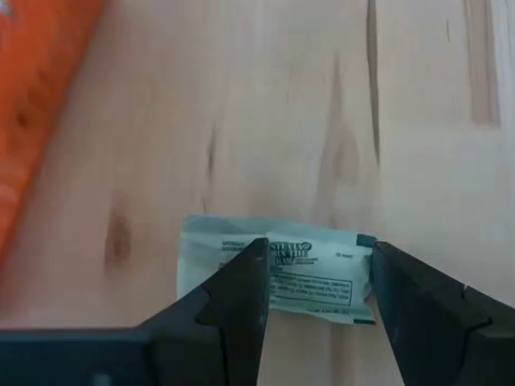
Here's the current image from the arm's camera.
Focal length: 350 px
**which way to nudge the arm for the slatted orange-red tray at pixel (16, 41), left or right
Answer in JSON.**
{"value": "left"}

